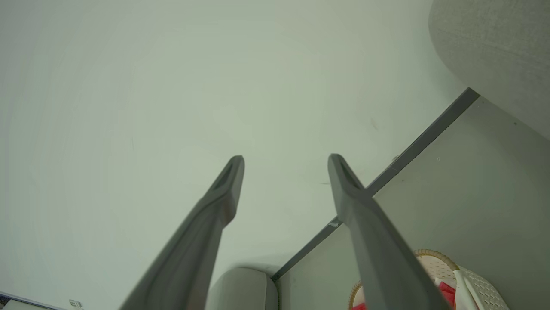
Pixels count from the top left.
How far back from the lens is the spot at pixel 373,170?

0.679m

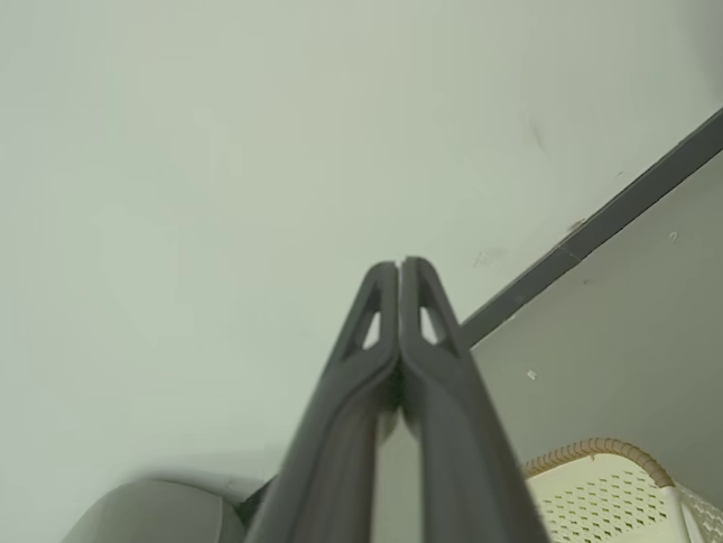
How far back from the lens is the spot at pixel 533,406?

0.684m

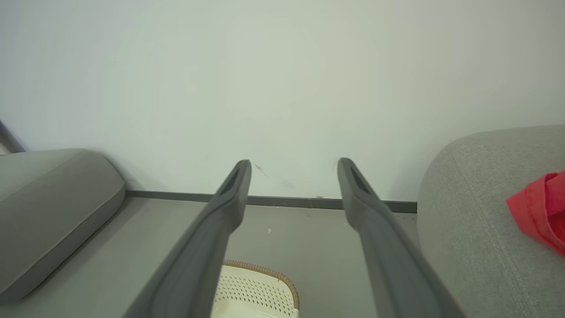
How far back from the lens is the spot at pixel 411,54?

0.414m

